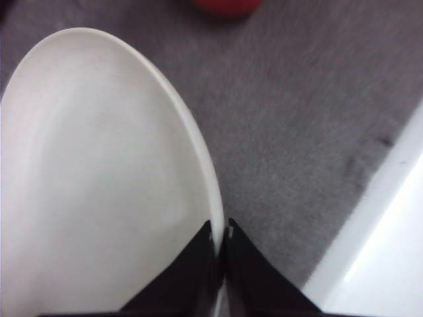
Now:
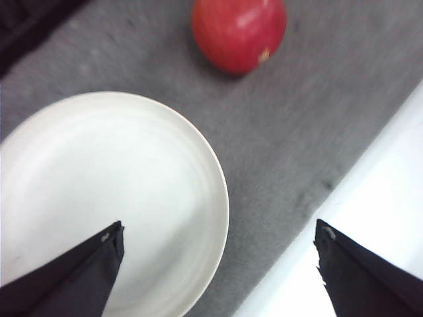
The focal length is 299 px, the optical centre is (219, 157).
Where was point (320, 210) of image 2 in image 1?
[380, 175]
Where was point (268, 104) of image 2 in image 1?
[286, 46]
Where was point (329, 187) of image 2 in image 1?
[387, 143]
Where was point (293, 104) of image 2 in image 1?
[321, 40]
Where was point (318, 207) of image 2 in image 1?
[376, 171]
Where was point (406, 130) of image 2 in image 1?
out of view
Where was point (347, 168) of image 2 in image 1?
[408, 113]
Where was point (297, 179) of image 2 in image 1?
[340, 141]
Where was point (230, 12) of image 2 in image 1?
out of view
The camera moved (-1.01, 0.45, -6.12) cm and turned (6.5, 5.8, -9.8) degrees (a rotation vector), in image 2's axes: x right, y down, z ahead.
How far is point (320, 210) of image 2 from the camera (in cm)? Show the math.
In image 1: (380, 175)
Lens distortion: small
With the camera's turn undone = (380, 175) rotated by (-6.5, -5.8, 9.8) degrees = (337, 232)
Parallax in y = 232 - 210 = 22 px
Pixels from centre = 232 - 157 = 75 px
Depth = (focal length · move down - pixels from centre · move ahead) / parallax = (299 · 0.45 - 75 · (-6.12)) / 22 = (134.55 - (-459)) / 22 = 593.55 / 22 = 27.0 cm
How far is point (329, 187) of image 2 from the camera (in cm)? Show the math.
In image 1: (387, 143)
Lens distortion: small
With the camera's turn undone = (387, 143) rotated by (-6.5, -5.8, 9.8) degrees = (347, 202)
Parallax in x = 347 - 329 = 18 px
Pixels from centre = 347 - 219 = 128 px
Depth = (focal length · move right - pixels from centre · move ahead) / parallax = (299 · (-1.01) - 128 · (-6.12)) / 18 = (-301.99 - (-783.36)) / 18 = 481.37 / 18 = 26.7 cm
